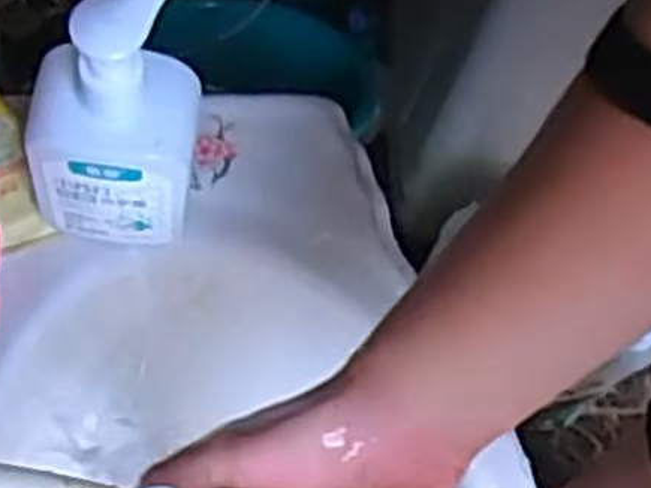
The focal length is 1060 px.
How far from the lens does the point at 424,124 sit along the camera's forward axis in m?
1.274

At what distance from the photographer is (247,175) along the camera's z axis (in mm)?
641

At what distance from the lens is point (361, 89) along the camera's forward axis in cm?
156.0

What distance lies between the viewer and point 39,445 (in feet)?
2.014

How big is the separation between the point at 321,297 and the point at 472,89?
0.584 metres

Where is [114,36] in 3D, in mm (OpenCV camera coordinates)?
(-90, -88, 450)

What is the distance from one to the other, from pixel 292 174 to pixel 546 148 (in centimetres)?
26.9

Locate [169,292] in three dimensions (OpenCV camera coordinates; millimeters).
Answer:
(-94, 29, 634)

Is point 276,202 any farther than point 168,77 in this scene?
Yes

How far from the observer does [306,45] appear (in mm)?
1500

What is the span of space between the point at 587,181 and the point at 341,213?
26.7 cm

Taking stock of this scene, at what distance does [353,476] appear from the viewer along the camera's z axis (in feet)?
1.425

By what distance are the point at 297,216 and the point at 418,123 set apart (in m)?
0.686

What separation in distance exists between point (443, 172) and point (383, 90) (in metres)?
0.347

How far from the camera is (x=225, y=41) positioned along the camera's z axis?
1430mm

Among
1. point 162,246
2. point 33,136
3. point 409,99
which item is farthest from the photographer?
point 409,99

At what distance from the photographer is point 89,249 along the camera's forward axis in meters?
0.605

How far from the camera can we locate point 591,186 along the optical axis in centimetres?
37.8

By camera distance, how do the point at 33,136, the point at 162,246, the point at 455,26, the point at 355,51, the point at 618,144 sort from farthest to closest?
1. the point at 355,51
2. the point at 455,26
3. the point at 162,246
4. the point at 33,136
5. the point at 618,144

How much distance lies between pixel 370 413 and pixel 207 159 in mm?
269

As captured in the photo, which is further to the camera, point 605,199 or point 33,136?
point 33,136

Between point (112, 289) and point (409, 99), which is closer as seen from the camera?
point (112, 289)

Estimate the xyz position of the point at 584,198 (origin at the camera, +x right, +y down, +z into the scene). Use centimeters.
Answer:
(8.7, -1.5, 37.9)
